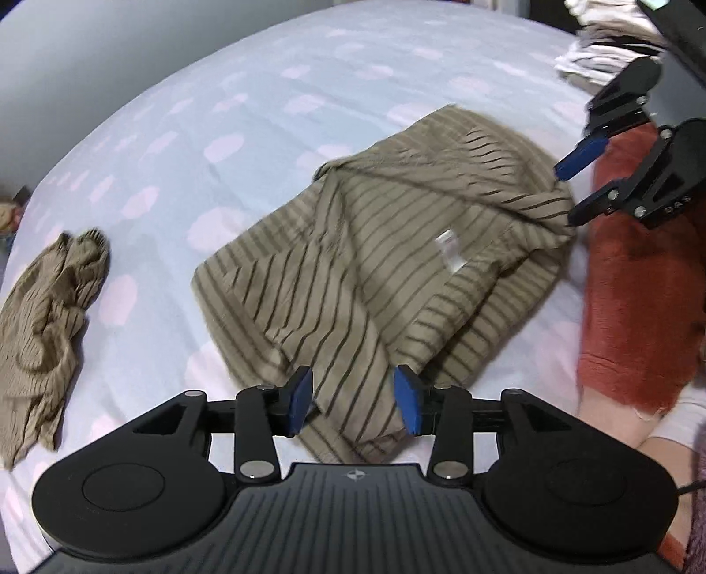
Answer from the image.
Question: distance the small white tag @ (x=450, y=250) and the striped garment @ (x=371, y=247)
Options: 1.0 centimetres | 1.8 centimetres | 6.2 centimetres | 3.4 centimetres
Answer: 6.2 centimetres

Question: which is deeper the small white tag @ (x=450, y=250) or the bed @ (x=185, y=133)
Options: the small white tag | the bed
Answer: the bed

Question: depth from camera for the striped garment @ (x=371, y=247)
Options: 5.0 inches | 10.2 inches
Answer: 10.2 inches

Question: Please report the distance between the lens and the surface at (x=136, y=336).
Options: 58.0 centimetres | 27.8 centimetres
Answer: 27.8 centimetres

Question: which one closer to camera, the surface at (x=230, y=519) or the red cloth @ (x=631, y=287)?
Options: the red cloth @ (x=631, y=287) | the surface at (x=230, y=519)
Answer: the surface at (x=230, y=519)

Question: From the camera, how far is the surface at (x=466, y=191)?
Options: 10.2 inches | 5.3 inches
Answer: 10.2 inches

